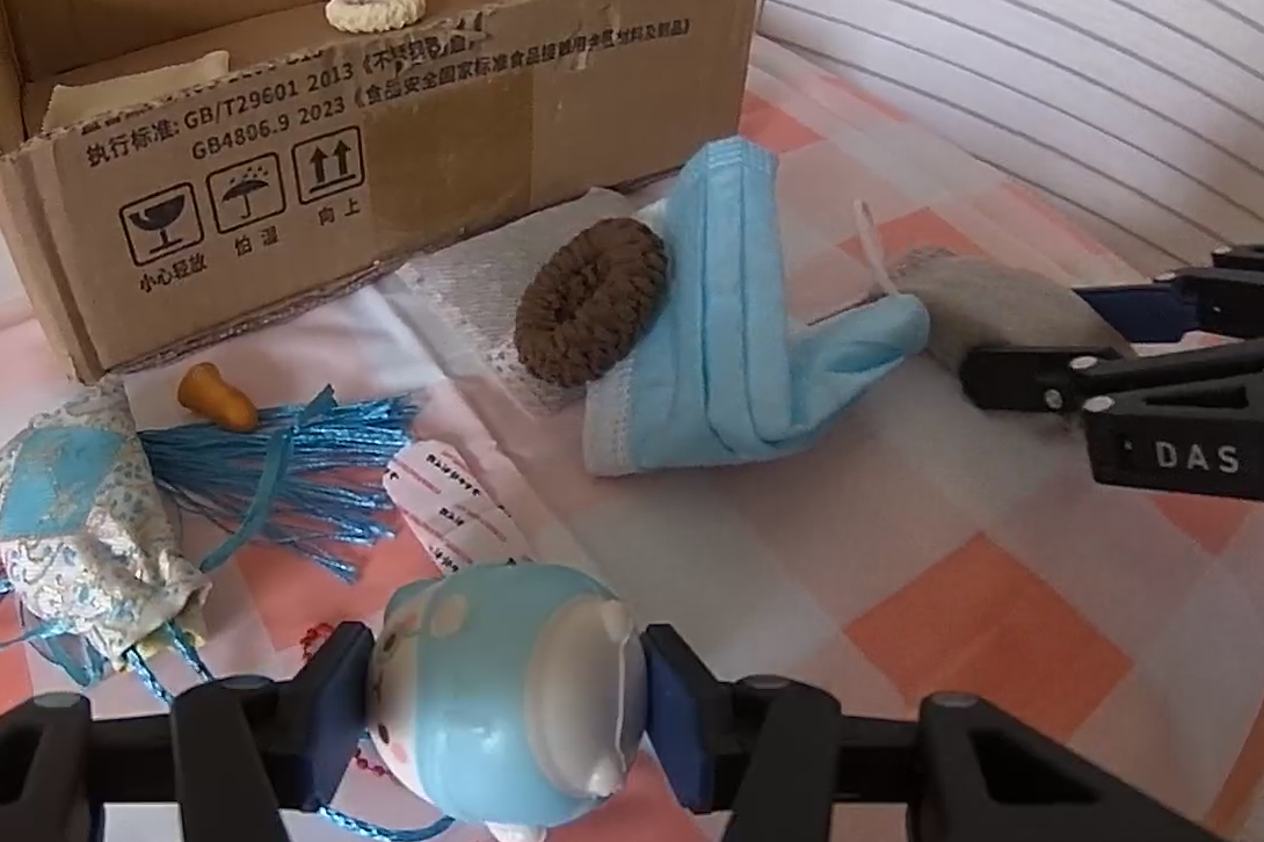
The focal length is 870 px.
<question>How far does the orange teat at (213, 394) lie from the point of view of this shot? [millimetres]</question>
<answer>The camera is 218 mm from the orange teat at (213, 394).</answer>
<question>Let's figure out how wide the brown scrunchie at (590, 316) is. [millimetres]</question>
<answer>Something like 48 mm.</answer>
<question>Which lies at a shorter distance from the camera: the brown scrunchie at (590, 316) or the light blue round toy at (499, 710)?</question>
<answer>Going with the light blue round toy.</answer>
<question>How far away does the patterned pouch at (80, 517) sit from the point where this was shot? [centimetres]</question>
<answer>The patterned pouch at (80, 517) sits about 17.2 cm away.</answer>
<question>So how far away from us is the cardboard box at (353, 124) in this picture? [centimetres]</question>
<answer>22.2 cm, roughly.</answer>
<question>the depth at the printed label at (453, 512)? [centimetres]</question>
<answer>About 20.4 cm.</answer>
